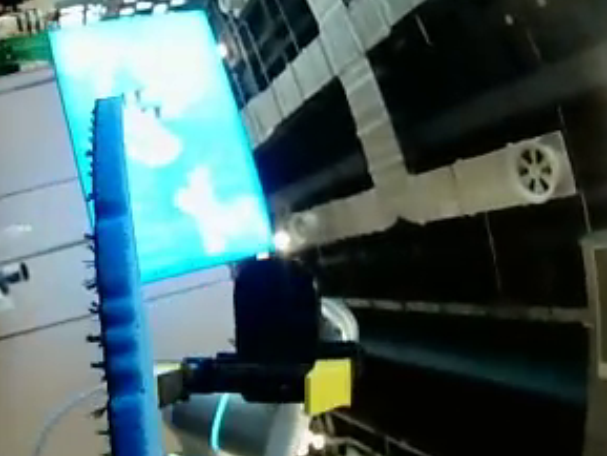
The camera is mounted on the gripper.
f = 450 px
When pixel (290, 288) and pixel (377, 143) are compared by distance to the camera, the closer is pixel (290, 288).
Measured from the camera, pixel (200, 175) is 1.58 m away.
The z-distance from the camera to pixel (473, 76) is 4.22 m.
